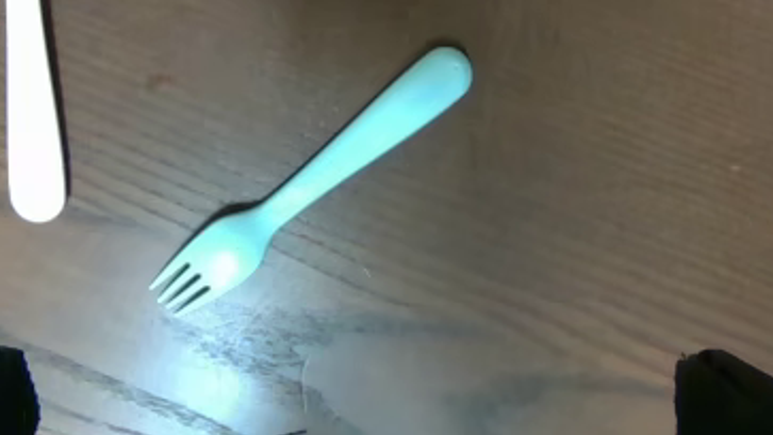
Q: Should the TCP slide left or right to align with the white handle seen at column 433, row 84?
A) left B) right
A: B)
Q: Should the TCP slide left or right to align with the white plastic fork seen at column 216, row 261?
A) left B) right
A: A)
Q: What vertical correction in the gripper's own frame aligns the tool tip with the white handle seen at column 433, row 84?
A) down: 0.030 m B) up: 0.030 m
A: A)
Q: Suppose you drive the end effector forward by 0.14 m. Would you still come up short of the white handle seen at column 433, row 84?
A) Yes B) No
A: A)
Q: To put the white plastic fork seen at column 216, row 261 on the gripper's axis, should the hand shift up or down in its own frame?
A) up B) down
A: B)
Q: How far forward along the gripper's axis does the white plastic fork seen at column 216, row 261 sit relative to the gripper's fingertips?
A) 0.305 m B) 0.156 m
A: B)
